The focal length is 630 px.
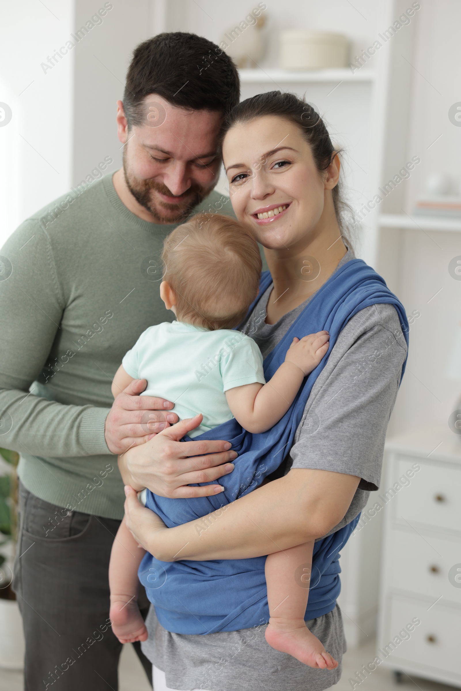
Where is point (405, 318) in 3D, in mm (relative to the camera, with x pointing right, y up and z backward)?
(298, 46, -1073)

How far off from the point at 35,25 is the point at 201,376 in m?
2.08

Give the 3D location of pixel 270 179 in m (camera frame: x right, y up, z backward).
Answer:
(0.07, 0.30, -1.12)

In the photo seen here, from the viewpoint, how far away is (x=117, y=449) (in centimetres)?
125

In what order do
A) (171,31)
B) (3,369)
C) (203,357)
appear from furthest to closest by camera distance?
(171,31), (3,369), (203,357)

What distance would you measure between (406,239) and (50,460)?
1.94 metres

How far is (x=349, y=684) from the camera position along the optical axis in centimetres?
251

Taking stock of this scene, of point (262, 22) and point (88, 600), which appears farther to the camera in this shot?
point (262, 22)

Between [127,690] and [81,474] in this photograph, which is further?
[127,690]

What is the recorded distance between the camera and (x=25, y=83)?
2.58 m

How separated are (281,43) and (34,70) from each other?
1.09 m

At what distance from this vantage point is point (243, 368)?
1084mm

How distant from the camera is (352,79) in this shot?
2600 millimetres

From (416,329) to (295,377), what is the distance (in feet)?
6.29

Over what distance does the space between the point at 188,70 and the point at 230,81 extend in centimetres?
11

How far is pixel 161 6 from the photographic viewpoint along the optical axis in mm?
2865

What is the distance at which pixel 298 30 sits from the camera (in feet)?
9.19

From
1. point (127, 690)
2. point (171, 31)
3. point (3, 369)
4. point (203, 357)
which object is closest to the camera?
point (203, 357)

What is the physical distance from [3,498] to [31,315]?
4.82ft

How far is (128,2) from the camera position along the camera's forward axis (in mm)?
2730

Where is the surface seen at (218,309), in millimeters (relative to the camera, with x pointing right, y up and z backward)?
(-21, 65, -1121)

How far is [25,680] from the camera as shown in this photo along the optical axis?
151cm

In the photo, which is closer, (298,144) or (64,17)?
(298,144)
